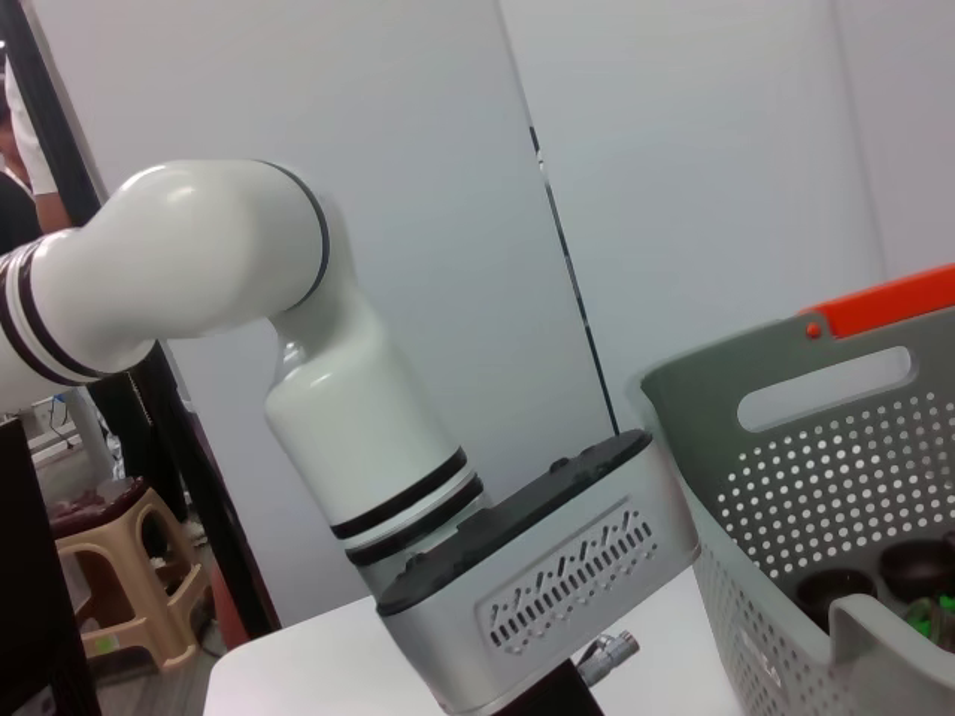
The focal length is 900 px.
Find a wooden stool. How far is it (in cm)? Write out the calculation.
Pixel: (143, 603)
Edges: (111, 483), (161, 670)
Apparent size = √((161 - 111)² + (670 - 483)²) = 194 px
Actual size ≈ 54.4 cm
Depth = focal length × actual size / apparent size = 900 × 54.4 / 194 = 252.4 cm
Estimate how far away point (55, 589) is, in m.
0.892
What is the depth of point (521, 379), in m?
0.911
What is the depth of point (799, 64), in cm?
80.3
